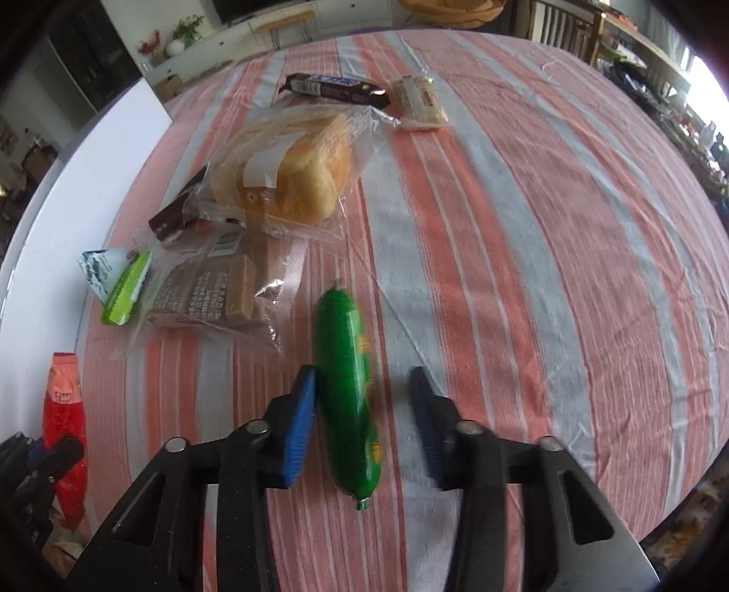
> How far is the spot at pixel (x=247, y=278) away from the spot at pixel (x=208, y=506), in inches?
Approx. 5.3 in.
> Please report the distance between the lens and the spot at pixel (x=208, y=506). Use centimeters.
Approx. 11.1 cm.
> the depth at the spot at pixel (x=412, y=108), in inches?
Approx. 7.1 in.
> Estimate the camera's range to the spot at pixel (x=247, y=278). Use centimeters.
Approx. 13.5 cm.
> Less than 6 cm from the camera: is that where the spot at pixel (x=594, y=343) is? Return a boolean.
False
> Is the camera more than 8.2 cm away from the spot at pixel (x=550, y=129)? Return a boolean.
True
